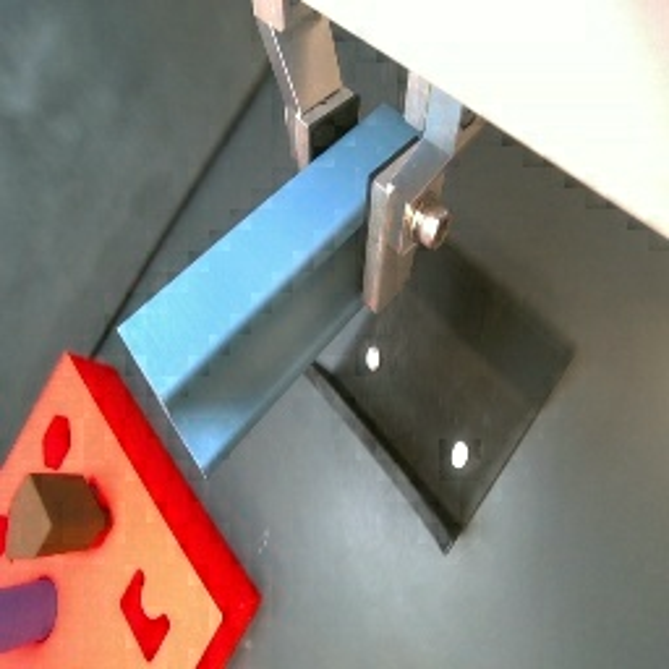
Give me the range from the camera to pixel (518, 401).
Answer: Approximately 0.254 metres.
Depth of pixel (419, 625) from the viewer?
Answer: I'd estimate 0.258 metres.
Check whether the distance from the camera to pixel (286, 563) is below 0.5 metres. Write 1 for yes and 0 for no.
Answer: 1
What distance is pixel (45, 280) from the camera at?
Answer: I'd say 0.380 metres.
